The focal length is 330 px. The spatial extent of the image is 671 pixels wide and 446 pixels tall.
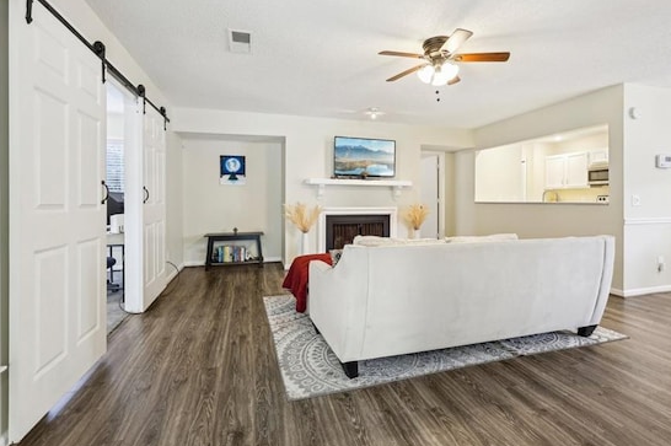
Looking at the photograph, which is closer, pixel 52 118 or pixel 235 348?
pixel 52 118

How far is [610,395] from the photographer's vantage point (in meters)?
1.90

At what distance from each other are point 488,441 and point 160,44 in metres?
3.76

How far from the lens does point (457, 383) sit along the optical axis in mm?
2053

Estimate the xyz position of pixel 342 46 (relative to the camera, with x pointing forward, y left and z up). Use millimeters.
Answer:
(2863, -64, 1595)

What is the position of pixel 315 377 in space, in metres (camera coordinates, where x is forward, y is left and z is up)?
(2.14, 0.13, -0.99)

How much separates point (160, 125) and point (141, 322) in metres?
2.31

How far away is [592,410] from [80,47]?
3.69 metres

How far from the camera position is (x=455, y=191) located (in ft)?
23.3

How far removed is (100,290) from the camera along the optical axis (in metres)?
2.36

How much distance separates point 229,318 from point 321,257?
3.48 ft

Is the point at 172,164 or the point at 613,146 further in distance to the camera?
the point at 172,164

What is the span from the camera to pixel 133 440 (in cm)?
162

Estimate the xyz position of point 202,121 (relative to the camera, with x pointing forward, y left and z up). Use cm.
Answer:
(503, 204, 158)

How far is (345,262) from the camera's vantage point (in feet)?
6.57

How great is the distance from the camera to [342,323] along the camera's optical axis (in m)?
2.05

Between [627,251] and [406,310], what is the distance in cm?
346

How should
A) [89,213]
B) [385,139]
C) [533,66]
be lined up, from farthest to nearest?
[385,139] → [533,66] → [89,213]

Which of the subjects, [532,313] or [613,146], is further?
[613,146]

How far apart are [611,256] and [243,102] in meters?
4.58

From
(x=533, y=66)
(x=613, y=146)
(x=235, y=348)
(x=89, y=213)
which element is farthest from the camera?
(x=613, y=146)

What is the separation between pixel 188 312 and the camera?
3.40 m

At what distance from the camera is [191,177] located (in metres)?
5.81
